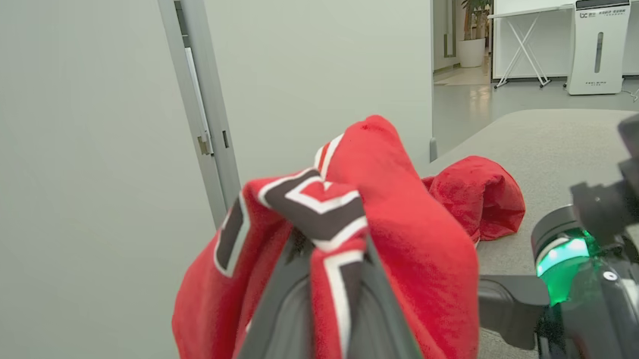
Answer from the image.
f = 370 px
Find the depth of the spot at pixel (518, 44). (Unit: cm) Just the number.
341.2
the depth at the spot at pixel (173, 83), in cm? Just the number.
61.9
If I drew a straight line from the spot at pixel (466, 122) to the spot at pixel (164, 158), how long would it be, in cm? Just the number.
251.4
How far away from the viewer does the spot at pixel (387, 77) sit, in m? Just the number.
1.108
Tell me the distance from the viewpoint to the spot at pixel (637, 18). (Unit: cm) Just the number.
242.7
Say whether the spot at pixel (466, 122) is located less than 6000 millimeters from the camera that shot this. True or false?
true
